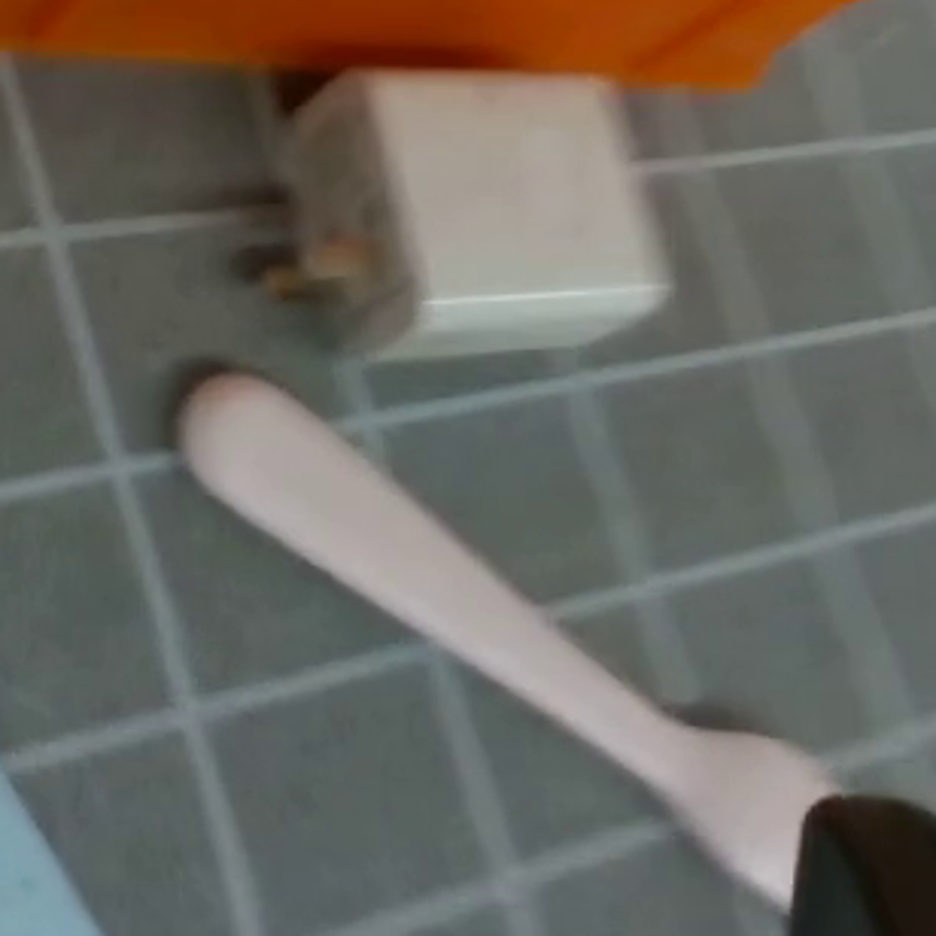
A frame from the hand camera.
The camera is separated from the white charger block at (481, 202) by 318 millimetres.
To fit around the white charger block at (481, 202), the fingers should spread 64 millimetres.
